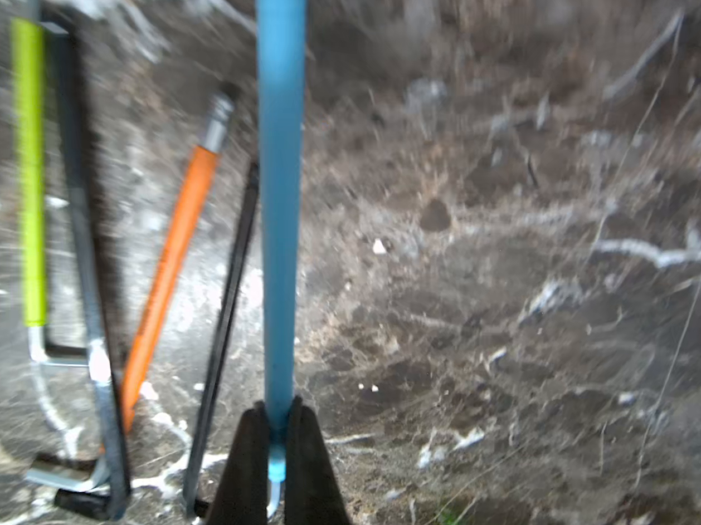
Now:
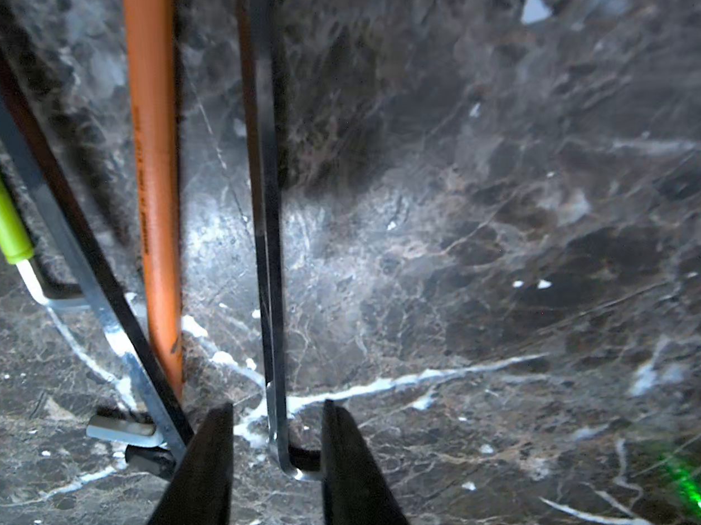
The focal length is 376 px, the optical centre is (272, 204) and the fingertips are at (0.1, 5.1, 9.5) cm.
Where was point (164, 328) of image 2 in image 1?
[133, 389]
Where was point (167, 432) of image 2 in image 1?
[113, 472]
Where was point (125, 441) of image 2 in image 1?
[58, 485]
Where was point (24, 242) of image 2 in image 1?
[42, 312]
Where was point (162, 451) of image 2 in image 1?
[89, 495]
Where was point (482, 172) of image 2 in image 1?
[348, 318]
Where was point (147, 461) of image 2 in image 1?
[72, 505]
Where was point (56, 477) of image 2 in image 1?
out of view
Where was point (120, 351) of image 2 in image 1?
[82, 403]
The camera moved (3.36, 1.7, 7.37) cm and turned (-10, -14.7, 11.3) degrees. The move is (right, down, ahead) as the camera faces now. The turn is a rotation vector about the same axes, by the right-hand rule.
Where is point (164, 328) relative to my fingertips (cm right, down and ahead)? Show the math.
Same point in image 1: (133, 389)
Lens distortion: small
With the camera's turn undone = (133, 389) rotated by (10, 14.7, -11.3) degrees = (268, 319)
Parallax in x = 268 - 164 = 104 px
Pixels from centre = 268 - 272 = -4 px
Depth = (focal length * move right - pixels from centre * move ahead) / parallax = (376 * 3.36 - (-4) * 7.37) / 104 = (1263.36 - (-29.48)) / 104 = 1292.84 / 104 = 12.4 cm
Right of the camera: about -3.6 cm
Down from the camera: about 3.8 cm
Offset = (right, down, depth) - fingertips = (-3.6, 3.8, 12.4) - (0.1, 5.1, 9.5) = (-3.7, -1.3, 2.9) cm
If I closed now, would that point be between the fingertips? no
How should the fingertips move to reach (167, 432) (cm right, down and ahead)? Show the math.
Same point in image 1: (113, 472)
Lens distortion: small
With the camera's turn undone = (113, 472) rotated by (10, 14.7, -11.3) degrees = (268, 386)
Parallax in x = 268 - 167 = 101 px
Pixels from centre = 268 - 272 = -4 px
Depth = (focal length * move right - pixels from centre * move ahead) / parallax = (376 * 3.36 - (-4) * 7.37) / 101 = (1263.36 - (-29.48)) / 101 = 1292.84 / 101 = 12.8 cm
Right of the camera: about -3.6 cm
Down from the camera: about 7.3 cm
Offset = (right, down, depth) - fingertips = (-3.6, 7.3, 12.8) - (0.1, 5.1, 9.5) = (-3.7, 2.2, 3.3) cm
If I closed now, would that point be between the fingertips? no
